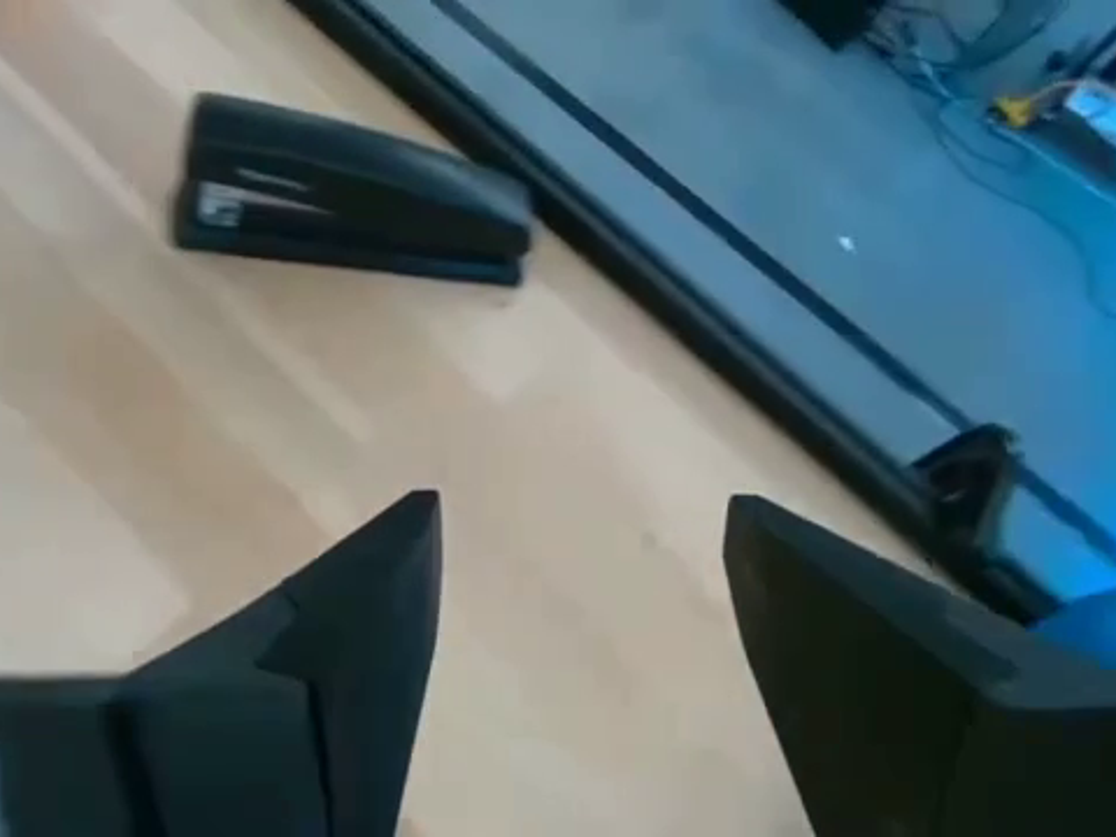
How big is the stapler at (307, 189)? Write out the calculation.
Actual size: about 14.3 cm
Edge pixels: (185, 169), (532, 227)
Size in the image = sqrt((532 - 185)^2 + (227 - 169)^2) = 352 px
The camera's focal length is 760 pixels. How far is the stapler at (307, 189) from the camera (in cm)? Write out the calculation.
Distance = focal length * actual size / size in the image = 760 * 14.3 / 352 = 30.9 cm
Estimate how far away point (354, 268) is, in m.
0.338
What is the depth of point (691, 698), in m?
0.286
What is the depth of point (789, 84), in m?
2.270
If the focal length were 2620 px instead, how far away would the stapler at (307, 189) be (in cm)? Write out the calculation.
Distance = focal length * actual size / size in the image = 2620 * 14.3 / 352 = 106.4 cm
